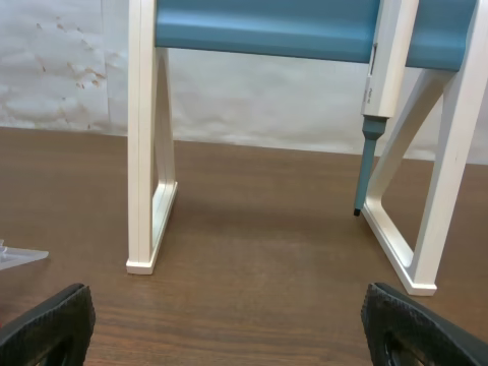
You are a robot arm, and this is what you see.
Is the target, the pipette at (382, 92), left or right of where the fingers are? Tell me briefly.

From the hand's current position, the pipette at (382, 92) is to the right.

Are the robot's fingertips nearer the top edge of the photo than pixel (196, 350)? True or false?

True.

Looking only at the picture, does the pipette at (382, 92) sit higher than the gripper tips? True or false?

True.

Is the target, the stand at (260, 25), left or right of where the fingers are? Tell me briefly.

From the hand's current position, the stand at (260, 25) is to the right.

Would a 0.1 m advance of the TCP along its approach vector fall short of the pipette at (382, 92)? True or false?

True.

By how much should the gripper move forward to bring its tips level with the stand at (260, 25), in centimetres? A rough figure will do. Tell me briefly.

The gripper's remaining advance to be level with the stand at (260, 25) is 23 cm.

